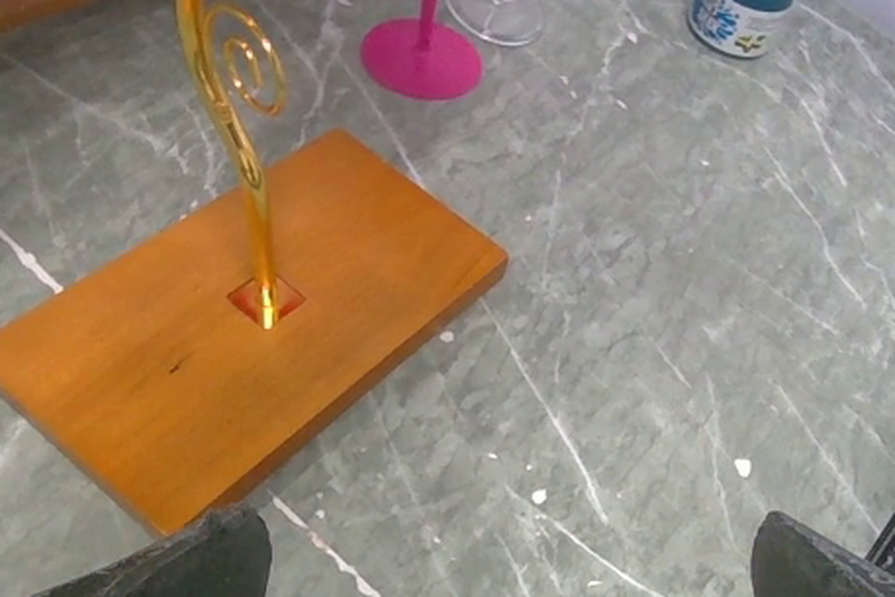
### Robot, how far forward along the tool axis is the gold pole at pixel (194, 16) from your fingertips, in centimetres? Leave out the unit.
19.7

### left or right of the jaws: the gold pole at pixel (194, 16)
left

